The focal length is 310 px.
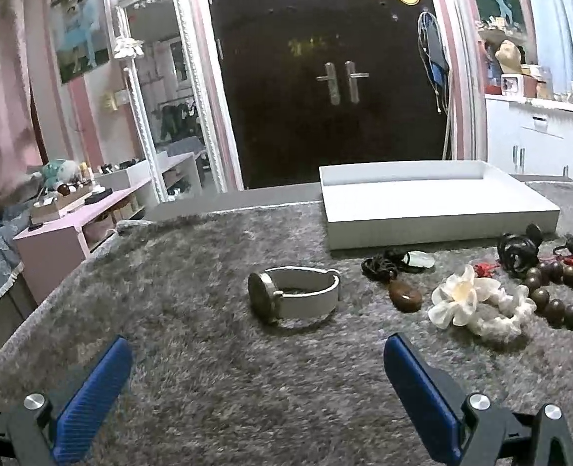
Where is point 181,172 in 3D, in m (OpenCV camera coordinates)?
(-0.823, -0.494, 2.325)

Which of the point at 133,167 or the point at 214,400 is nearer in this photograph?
the point at 214,400

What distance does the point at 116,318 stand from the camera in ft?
0.857

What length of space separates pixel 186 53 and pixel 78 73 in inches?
29.91

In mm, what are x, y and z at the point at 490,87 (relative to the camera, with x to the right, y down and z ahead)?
(1202, -849, 1351)

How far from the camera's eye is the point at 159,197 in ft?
5.539

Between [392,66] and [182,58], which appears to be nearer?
[182,58]

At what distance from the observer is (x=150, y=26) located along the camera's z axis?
1.340 meters

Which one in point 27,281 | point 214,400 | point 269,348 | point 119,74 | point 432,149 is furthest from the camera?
point 432,149

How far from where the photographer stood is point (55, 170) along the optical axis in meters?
1.577

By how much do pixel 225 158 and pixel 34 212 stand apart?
1.091 m

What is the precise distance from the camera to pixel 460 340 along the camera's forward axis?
0.636 feet

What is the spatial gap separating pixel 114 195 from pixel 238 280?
1.344 m

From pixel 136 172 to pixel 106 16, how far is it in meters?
1.041

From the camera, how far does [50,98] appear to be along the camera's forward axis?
145.9 cm

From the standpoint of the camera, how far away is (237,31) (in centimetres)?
161.0

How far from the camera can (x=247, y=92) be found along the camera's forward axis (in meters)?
1.784

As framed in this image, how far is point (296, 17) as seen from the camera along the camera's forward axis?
5.138 ft

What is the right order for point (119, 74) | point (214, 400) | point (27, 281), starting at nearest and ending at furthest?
point (214, 400) < point (27, 281) < point (119, 74)

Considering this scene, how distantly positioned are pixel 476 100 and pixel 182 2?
5.652 feet

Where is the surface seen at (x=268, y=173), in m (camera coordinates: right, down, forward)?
(-0.114, -0.395, 2.006)

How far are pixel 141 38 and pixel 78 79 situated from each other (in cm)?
48.7

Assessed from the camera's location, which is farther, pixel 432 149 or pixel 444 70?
pixel 432 149
